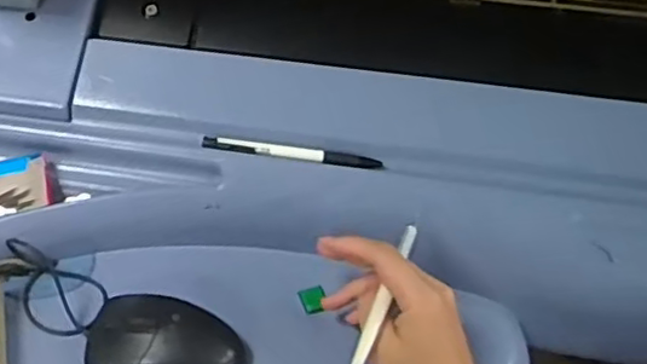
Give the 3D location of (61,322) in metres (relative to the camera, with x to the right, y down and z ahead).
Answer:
(-0.195, 0.104, 0.548)

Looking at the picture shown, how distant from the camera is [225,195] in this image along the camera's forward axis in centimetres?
57.9

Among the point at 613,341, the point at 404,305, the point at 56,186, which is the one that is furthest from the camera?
the point at 613,341

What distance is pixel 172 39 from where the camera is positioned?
1.984 ft

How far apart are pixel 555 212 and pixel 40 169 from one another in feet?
1.27

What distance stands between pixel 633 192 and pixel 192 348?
1.143ft

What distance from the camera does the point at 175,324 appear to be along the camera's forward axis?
1.718 ft

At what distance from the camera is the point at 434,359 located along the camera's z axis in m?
0.50

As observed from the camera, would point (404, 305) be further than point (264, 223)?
No

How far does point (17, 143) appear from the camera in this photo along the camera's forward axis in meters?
0.58

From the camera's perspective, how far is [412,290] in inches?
19.63

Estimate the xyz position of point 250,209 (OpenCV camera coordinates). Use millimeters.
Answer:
(-57, 21, 581)

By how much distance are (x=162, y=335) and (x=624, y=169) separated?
1.196ft

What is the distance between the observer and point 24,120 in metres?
0.58

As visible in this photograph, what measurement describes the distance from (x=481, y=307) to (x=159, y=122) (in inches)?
11.31

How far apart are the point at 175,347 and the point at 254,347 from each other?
0.250 ft

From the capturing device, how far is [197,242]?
1.928 feet

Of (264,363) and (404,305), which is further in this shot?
(264,363)

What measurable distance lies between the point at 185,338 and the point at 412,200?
194 mm

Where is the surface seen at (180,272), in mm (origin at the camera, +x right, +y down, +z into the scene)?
(-113, 71, 588)

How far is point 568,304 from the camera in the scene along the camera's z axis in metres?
0.61

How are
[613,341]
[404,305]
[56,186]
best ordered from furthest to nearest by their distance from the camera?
[613,341] > [56,186] > [404,305]

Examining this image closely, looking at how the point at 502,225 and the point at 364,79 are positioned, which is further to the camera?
the point at 364,79
